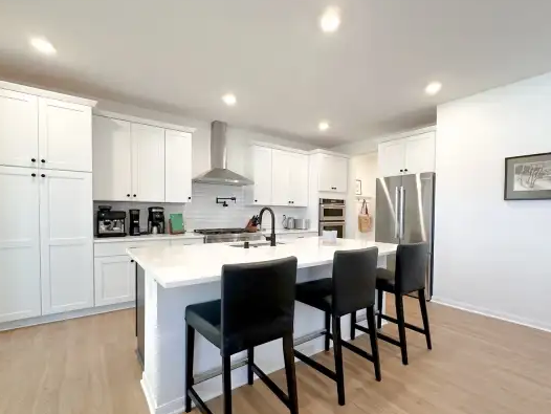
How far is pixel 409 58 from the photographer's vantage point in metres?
2.63

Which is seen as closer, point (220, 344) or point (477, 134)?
point (220, 344)

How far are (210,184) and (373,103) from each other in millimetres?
2760

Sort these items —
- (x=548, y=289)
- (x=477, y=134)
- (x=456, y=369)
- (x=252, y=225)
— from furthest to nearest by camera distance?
(x=252, y=225) > (x=477, y=134) > (x=548, y=289) > (x=456, y=369)

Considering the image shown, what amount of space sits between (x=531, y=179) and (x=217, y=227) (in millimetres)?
4184

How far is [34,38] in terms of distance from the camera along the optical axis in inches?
101

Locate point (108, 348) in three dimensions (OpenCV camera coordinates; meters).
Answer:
(-1.44, 1.23, 2.50)

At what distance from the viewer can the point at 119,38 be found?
2489 mm

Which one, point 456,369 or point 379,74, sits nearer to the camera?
point 456,369

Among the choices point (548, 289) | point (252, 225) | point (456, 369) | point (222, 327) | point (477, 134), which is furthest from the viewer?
point (252, 225)

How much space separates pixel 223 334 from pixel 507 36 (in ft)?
10.0

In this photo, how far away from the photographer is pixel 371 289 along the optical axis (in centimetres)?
192

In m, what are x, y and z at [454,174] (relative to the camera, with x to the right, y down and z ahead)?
(2.33, -0.42, 3.58)

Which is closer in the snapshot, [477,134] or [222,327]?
[222,327]

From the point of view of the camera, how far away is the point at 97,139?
3.58m

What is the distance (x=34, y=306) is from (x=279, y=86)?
3476 mm

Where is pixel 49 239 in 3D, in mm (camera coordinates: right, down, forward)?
(-2324, 345, 3069)

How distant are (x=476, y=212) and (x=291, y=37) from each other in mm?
2914

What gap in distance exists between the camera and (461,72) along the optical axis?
2872 millimetres

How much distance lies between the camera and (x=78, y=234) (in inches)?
127

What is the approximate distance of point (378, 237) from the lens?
14.5ft

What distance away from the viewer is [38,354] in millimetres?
2404

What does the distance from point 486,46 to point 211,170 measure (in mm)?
3555
